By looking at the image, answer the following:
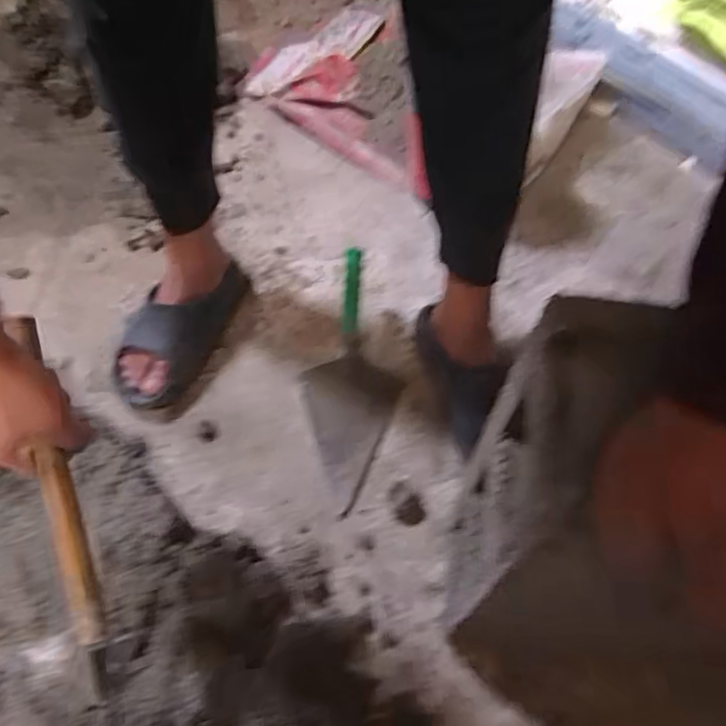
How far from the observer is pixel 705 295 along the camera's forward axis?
0.277 metres

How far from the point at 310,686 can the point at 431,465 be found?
277mm

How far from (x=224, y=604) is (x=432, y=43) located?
1.947ft

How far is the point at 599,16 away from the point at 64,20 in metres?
1.092

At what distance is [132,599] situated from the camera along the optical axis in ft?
1.886

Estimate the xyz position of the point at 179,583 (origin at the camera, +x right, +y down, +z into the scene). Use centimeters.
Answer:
(-19.2, 23.1, 60.0)

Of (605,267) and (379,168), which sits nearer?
(605,267)

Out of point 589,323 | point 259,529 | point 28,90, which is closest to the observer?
point 589,323

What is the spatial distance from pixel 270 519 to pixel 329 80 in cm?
84.5

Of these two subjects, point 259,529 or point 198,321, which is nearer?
point 259,529

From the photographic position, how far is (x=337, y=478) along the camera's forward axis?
71.1cm

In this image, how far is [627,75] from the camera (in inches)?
45.77

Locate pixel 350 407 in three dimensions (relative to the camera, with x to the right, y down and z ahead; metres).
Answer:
(-0.016, 0.059, 0.762)

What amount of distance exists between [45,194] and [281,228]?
42.8 cm

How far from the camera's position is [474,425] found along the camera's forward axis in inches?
28.41

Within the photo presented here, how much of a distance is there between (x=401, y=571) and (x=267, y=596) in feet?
0.493

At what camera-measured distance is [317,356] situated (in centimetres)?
80.9

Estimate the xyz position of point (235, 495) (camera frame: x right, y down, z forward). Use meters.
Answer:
(-0.153, 0.159, 0.691)

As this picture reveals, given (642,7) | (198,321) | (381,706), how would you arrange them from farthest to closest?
(642,7), (198,321), (381,706)

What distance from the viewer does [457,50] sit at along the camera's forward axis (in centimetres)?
57.0

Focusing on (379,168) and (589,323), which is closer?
(589,323)

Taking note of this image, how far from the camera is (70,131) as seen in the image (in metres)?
1.057

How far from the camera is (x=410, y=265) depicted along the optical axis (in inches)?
35.78
